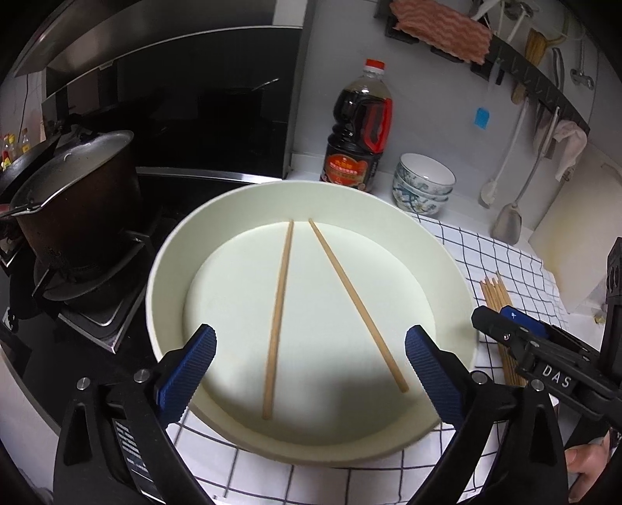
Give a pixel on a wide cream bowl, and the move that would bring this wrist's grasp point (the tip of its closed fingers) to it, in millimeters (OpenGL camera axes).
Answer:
[414, 252], offset (126, 44, -139)

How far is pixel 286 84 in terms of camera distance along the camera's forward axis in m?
0.30

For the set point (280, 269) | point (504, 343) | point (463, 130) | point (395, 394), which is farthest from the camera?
point (463, 130)

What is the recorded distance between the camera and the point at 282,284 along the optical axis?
23.9 cm

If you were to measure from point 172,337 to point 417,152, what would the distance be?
1.695 feet

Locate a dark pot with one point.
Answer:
[78, 202]

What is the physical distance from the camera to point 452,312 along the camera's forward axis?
0.21 m

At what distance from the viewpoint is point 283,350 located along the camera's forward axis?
192mm

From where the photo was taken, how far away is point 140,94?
30.2 cm

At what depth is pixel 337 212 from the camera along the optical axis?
30.7 cm

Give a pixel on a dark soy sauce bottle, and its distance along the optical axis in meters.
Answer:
[359,128], 0.334 meters

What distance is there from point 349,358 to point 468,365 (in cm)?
10.3

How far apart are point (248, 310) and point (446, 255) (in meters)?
0.21

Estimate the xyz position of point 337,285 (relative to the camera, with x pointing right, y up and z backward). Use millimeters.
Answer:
(28, -27, -251)

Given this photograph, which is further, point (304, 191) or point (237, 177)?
point (237, 177)

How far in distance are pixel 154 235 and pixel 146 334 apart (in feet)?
0.38

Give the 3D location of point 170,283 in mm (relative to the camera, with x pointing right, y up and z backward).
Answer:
(-122, -20, -181)

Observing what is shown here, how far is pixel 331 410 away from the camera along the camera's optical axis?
0.529ft

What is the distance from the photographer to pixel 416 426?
122 millimetres

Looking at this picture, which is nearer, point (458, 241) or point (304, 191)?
point (304, 191)
